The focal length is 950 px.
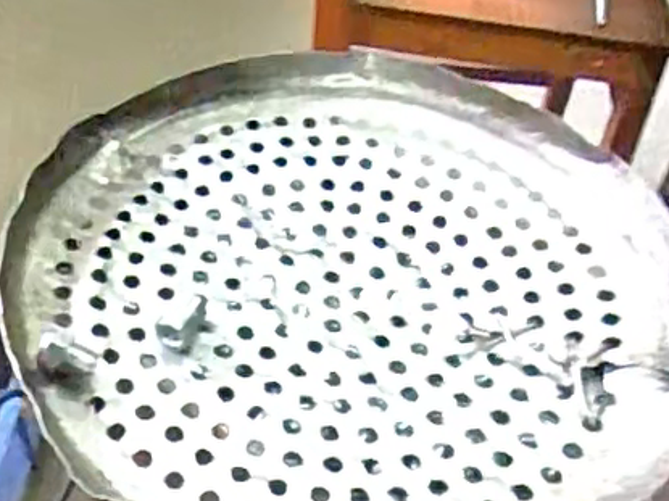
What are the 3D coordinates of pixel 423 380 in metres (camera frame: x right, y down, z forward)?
(0.048, 0.072, 0.537)

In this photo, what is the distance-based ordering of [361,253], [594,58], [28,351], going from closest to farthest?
[28,351], [361,253], [594,58]

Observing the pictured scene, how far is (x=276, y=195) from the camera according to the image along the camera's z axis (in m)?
0.63

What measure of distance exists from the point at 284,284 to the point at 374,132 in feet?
0.48

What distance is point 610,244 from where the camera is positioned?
1.973ft

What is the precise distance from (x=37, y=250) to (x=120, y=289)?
0.181ft

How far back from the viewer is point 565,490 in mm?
478

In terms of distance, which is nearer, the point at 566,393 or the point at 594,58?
the point at 566,393

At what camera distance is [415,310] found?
0.58m

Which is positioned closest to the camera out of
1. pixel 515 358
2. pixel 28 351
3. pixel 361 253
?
pixel 28 351

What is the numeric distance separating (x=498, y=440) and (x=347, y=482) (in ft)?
0.28

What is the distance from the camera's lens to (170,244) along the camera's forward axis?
0.59 meters

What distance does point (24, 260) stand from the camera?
0.54 m

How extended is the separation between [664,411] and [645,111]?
607mm

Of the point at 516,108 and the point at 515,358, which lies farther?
the point at 516,108

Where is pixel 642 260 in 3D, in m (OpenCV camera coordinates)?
(0.180, 0.005, 0.581)

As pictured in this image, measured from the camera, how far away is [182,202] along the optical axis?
612 mm

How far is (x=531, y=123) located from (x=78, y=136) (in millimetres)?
306

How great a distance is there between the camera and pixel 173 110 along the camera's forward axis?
676 millimetres

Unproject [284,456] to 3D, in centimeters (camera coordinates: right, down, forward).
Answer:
(-2.6, 10.4, 48.1)

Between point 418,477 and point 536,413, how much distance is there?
7.9 cm

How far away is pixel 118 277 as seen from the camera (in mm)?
548
